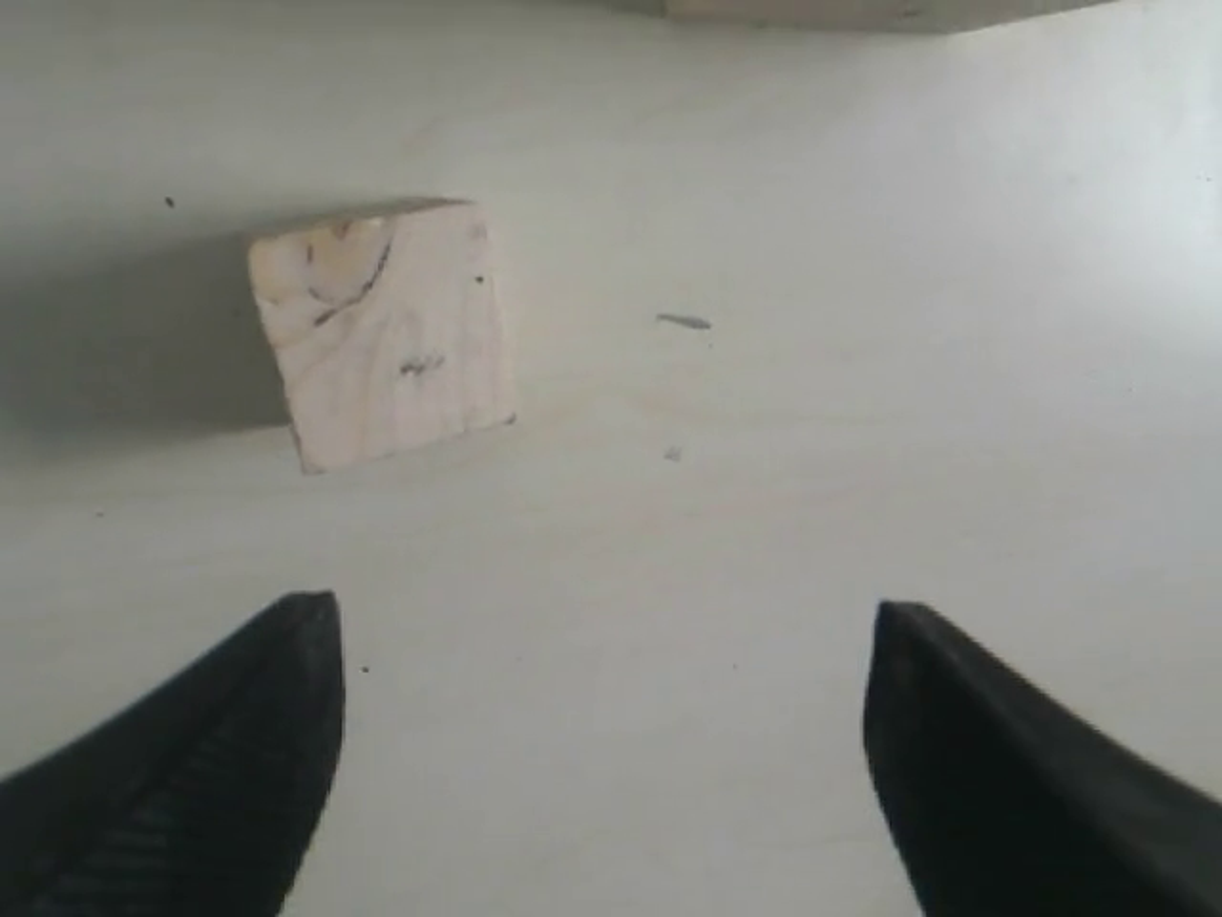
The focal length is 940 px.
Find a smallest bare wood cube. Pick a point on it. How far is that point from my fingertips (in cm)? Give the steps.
Where the fingertips would meet: pixel (620, 667), depth ≈ 12.0 cm
Smallest bare wood cube: pixel (379, 314), depth ≈ 15.8 cm
Ahead = object depth - fingertip depth = 15.8 - 12.0 = 3.8 cm
Right of the fingertips ≈ -4.0 cm
Down from the fingertips ≈ -4.9 cm
Total distance = √(ahead² + right² + down²) = √(3.8² + (-4.0)² + (-4.9)²) = 7.4 cm
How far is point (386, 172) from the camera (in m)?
0.190
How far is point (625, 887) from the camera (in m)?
0.253
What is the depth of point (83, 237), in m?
0.174
